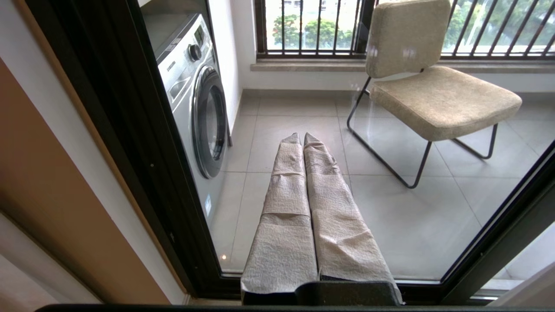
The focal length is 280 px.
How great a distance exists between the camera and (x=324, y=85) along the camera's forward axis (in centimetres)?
204.7

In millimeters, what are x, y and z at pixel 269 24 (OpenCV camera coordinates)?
(-58, -949, 1908)

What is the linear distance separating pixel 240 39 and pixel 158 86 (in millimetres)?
1457

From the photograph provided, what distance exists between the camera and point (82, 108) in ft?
1.65

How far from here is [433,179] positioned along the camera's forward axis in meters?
1.51

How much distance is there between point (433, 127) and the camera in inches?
48.36

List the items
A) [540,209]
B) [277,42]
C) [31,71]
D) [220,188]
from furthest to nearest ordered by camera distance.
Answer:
[277,42] > [220,188] > [540,209] > [31,71]

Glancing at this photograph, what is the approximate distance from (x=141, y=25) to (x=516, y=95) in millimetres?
1670

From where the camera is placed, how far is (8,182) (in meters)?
0.53

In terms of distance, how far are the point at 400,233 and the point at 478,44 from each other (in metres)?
1.50

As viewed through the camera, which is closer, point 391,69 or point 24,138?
point 24,138

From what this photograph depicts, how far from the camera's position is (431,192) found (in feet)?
4.77

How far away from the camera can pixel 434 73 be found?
1617mm

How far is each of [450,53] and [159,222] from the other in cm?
213.3

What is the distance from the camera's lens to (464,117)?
1.28 meters

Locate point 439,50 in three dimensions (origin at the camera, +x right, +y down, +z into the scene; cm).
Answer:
(93.2, -65.8, 161.9)

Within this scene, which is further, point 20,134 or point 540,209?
point 540,209

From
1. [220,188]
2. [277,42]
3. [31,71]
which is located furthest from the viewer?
[277,42]

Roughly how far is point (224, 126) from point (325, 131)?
725 mm

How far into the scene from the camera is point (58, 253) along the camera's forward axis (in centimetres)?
69.7

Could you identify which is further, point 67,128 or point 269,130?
point 269,130

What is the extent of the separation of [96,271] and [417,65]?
1775 mm

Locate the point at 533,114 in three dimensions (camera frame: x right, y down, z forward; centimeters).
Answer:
(171.3, -33.6, 187.8)
